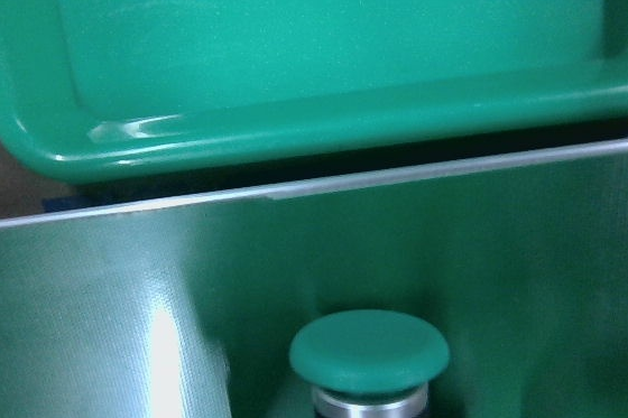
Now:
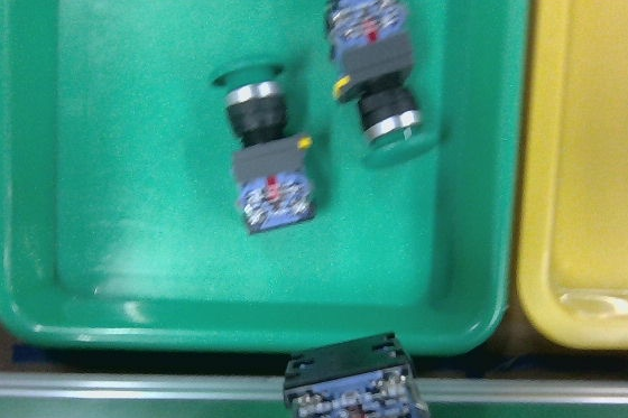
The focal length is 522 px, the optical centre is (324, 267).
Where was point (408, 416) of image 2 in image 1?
moved
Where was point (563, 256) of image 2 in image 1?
out of view
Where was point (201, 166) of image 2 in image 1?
out of view
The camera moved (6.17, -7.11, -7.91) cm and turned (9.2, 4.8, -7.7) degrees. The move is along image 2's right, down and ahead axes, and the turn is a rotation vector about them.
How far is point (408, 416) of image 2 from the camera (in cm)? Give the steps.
Same point in image 1: it moved, so can't triangulate
Depth by eye ≈ 14.1 cm
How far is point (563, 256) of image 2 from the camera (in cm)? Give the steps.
Same point in image 1: out of view, so can't triangulate
Depth by eye ≈ 29.3 cm
